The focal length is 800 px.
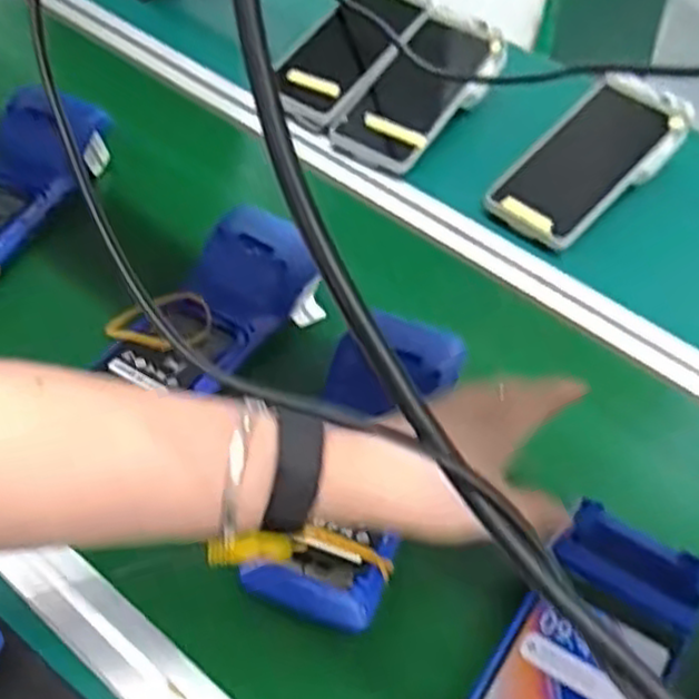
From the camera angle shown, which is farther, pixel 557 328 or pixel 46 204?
pixel 557 328

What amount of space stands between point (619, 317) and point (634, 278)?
0.179 metres

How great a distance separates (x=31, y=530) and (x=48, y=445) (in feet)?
0.141

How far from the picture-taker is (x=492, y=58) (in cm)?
81.7

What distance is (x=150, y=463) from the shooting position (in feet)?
1.018

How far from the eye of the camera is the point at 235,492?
333mm

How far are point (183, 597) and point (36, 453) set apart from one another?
17.4cm

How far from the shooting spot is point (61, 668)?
1.273ft

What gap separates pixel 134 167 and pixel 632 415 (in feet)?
1.479

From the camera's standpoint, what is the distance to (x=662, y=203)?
0.816m

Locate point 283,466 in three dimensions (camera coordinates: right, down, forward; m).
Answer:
(-0.029, 0.050, 0.330)

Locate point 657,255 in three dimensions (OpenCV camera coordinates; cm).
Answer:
(28.0, -7.9, 83.9)

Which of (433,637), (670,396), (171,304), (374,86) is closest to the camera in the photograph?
(433,637)

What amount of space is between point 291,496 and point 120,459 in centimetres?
7.4

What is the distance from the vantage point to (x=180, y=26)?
2.866 feet

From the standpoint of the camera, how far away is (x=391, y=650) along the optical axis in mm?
441

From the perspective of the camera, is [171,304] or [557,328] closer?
[171,304]

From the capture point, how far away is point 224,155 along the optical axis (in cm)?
70.6

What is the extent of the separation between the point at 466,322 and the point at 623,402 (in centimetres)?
13.9

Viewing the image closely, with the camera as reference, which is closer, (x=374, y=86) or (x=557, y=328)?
(x=557, y=328)

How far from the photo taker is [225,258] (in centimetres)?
59.4

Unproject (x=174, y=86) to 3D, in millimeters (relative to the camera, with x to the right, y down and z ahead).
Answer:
(-163, -231, 749)

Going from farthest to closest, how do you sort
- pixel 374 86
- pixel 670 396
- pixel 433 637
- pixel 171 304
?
pixel 374 86
pixel 670 396
pixel 171 304
pixel 433 637
